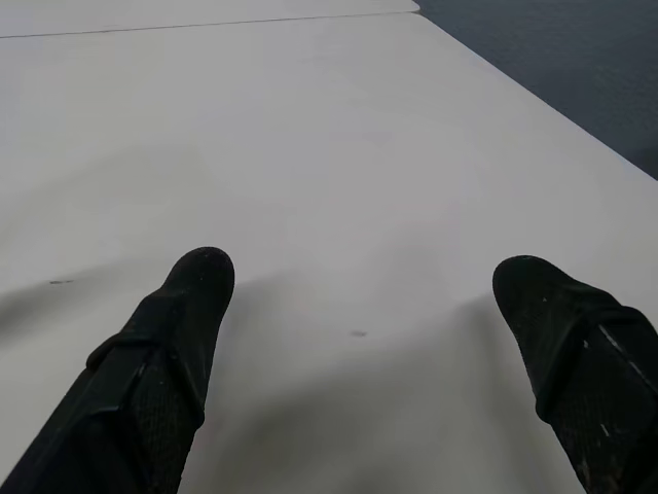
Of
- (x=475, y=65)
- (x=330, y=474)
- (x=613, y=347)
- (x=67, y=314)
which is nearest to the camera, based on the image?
(x=613, y=347)

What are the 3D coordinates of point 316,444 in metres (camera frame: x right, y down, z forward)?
(-0.002, 0.046, 0.097)

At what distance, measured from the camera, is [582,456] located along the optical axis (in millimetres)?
70

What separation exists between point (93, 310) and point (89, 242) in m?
0.029

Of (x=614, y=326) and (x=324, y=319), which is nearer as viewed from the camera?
(x=614, y=326)

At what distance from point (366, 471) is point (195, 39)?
260 millimetres

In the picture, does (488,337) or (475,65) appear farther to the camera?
(475,65)

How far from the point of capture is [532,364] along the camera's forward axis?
0.084 meters

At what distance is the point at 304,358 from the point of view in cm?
11.2

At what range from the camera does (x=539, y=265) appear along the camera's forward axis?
0.093m

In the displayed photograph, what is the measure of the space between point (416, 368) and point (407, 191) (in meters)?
0.078

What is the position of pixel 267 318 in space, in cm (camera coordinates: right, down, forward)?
(-1.6, 2.0, 11.9)

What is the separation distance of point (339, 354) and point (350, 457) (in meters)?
0.027

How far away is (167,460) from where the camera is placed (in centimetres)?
6.6

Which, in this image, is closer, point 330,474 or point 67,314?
point 330,474

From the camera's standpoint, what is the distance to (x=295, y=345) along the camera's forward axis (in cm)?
11.5

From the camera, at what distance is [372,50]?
0.269 meters

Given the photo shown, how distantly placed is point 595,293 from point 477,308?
0.180 ft

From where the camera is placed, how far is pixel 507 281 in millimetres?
98

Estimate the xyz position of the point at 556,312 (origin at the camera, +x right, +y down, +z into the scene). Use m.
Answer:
(0.044, 0.012, 0.077)

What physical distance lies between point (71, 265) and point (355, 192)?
0.335 feet

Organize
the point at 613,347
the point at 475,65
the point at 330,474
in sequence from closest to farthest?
the point at 613,347
the point at 330,474
the point at 475,65

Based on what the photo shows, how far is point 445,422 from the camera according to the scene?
0.103 meters
